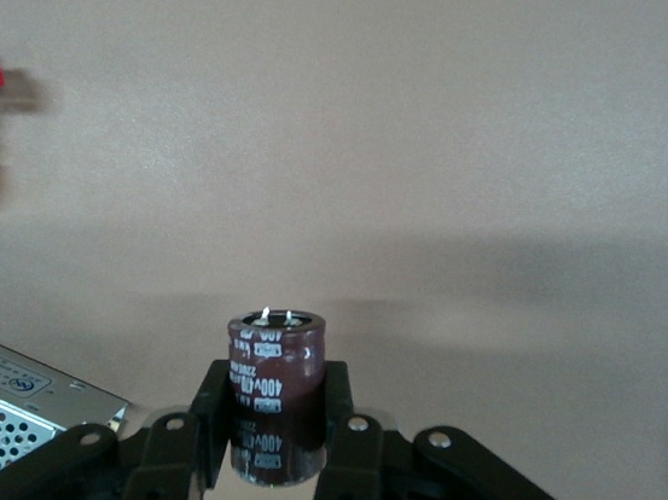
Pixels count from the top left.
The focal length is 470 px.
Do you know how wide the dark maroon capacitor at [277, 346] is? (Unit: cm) 2.5
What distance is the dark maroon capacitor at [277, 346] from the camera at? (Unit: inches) 5.1
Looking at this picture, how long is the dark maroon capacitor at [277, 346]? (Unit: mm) 51
